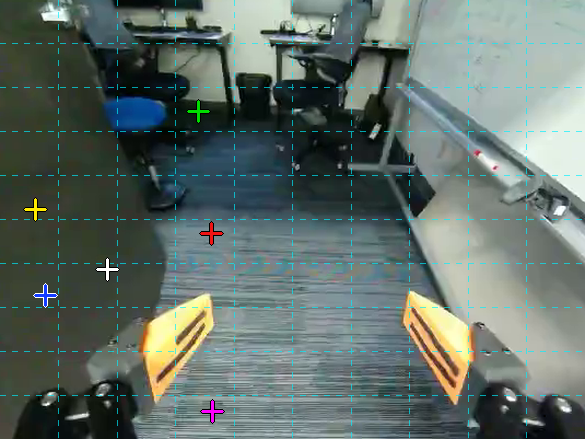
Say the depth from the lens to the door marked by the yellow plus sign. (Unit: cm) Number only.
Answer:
54.6
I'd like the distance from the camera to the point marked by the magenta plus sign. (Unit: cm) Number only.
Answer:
83.9
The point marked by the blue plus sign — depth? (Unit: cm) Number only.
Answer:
53.9
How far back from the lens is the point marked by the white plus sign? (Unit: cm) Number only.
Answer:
79.1
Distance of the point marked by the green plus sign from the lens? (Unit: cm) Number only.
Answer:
314.9
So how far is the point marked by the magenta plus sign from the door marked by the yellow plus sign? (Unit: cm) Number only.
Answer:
77.2
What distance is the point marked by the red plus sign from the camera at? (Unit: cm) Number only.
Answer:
153.4
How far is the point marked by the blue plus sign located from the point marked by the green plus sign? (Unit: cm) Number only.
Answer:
301.2
